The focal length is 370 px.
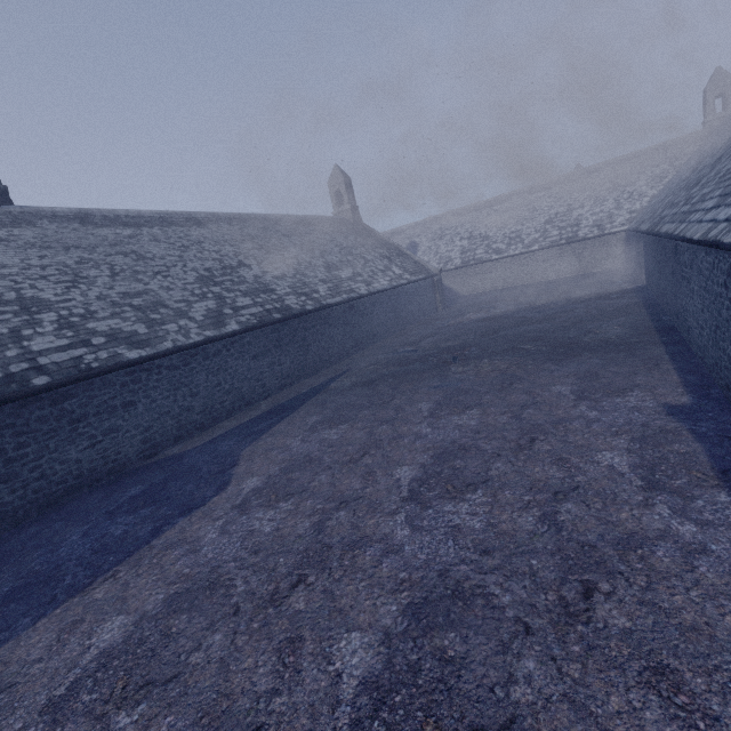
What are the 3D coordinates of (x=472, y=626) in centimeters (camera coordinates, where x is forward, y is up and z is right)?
(364, -260, 106)

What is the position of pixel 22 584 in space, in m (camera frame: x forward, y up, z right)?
(6.09, -3.65, -5.72)

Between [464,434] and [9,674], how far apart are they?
24.5ft

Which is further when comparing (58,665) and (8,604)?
(8,604)

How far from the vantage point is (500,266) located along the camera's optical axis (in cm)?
3475

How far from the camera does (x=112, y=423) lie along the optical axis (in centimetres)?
998

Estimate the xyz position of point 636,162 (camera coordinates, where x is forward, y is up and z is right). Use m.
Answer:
(31.64, 17.55, 23.48)

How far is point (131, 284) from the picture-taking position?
13000mm

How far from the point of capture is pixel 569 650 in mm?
3225

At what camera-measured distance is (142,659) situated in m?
4.14

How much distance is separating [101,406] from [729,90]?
1792 inches

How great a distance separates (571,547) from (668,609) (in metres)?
0.99

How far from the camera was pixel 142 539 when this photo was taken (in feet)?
21.6

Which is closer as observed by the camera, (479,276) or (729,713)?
(729,713)

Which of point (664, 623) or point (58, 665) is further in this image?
point (58, 665)

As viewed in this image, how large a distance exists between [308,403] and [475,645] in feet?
31.4

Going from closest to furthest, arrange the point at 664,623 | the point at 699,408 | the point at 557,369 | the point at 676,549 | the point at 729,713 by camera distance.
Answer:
the point at 729,713 < the point at 664,623 < the point at 676,549 < the point at 699,408 < the point at 557,369

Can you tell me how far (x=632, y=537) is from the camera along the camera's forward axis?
422cm

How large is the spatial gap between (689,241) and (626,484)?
597 centimetres

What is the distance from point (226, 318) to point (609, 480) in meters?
12.5

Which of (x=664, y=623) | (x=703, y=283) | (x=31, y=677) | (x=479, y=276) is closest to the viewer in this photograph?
(x=664, y=623)

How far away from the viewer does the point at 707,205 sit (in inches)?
336

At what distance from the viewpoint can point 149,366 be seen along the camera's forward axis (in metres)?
10.9
